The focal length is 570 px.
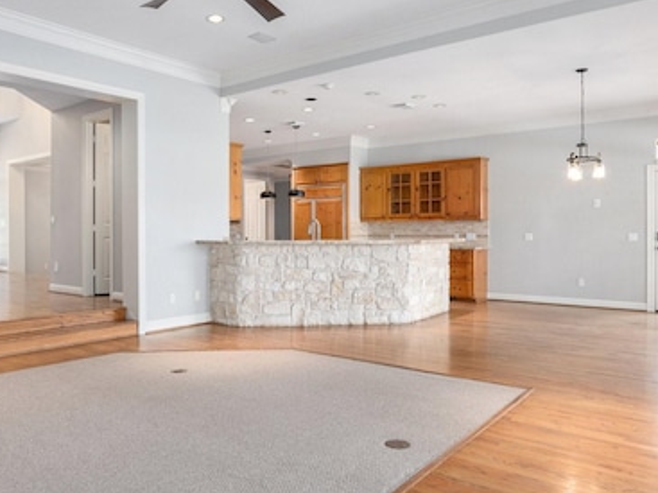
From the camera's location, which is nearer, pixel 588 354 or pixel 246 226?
pixel 588 354

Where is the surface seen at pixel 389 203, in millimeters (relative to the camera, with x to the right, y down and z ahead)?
(1076, -780, 10465)

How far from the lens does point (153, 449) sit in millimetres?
2882

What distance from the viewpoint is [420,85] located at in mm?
6678

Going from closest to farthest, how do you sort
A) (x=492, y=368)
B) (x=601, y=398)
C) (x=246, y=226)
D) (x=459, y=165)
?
(x=601, y=398)
(x=492, y=368)
(x=459, y=165)
(x=246, y=226)

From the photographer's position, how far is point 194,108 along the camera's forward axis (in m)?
6.56

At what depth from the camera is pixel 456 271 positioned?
9448 millimetres

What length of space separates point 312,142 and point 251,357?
6.58m

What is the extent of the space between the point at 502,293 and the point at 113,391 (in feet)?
23.3

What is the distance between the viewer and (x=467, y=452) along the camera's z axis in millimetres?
2953

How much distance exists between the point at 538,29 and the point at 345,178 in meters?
6.18

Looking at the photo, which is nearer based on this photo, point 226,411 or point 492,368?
point 226,411

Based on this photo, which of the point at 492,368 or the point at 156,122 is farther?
the point at 156,122

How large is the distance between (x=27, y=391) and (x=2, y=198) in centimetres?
1029

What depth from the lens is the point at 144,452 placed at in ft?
9.28

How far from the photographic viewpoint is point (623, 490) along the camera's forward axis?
2.57 meters

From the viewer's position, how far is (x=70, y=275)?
799cm

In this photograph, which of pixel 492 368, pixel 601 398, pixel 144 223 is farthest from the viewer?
pixel 144 223

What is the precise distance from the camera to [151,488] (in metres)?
2.44

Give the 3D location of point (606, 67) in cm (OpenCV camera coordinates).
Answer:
(284, -185, 610)

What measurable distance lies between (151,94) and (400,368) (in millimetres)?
3869

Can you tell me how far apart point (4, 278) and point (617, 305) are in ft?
33.4

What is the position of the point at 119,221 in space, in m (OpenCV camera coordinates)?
(-2.74, -0.33, 7.29)
